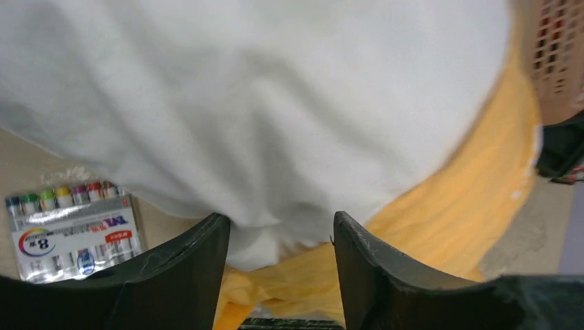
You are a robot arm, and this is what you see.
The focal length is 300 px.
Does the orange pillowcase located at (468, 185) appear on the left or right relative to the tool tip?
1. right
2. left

1

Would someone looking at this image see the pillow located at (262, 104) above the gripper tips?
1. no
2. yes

2

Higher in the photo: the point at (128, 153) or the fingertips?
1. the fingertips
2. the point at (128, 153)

2

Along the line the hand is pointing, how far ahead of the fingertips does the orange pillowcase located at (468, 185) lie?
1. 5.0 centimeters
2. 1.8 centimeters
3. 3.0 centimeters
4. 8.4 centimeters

1

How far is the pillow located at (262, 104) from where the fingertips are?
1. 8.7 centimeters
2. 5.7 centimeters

2

